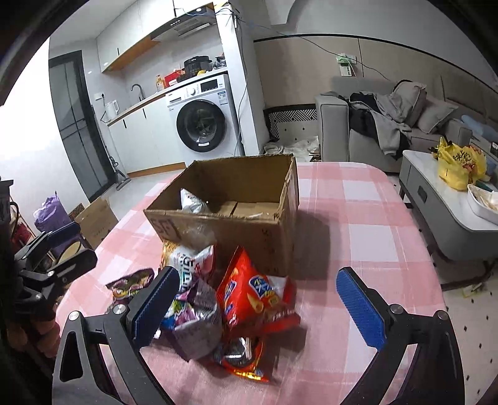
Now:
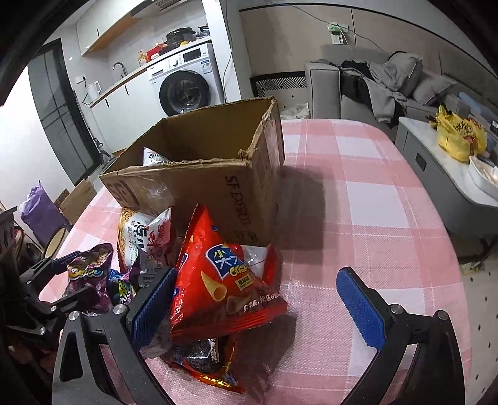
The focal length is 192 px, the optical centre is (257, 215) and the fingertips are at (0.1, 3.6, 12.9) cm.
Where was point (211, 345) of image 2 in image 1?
[245, 347]
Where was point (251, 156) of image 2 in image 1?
[280, 216]
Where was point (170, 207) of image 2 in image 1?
[212, 244]
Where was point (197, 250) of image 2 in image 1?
[241, 279]
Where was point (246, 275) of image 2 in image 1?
[274, 296]
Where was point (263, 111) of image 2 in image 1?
[284, 171]
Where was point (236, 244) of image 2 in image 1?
[265, 275]
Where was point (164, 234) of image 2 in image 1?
[207, 265]
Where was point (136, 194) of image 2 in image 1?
[181, 231]
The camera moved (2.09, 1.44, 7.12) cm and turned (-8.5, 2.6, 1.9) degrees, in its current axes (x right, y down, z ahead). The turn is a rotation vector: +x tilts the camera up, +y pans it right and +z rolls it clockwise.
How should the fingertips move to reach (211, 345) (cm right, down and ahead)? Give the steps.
Same point in image 1: (245, 347)
Lens distortion: too large to triangulate
Depth by eye ≈ 12.7 cm
Right of the camera ≈ -3.8 cm
Down from the camera ≈ 10.7 cm
Offset = (right, down, depth) - fingertips = (-3.8, 10.7, 12.7) - (0.1, 3.6, 12.9) = (-3.9, 7.1, -0.2) cm
Would closing now pinch that exact spot? no
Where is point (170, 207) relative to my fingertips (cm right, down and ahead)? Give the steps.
Same point in image 1: (212, 244)
Lens distortion: too large to triangulate
Depth by eye ≈ 20.0 cm
Right of the camera ≈ -9.8 cm
Down from the camera ≈ -0.9 cm
Offset = (right, down, depth) - fingertips = (-9.8, -0.9, 20.0) - (0.1, 3.6, 12.9) = (-9.9, -4.5, 7.1) cm
Would closing now pinch that exact spot? no
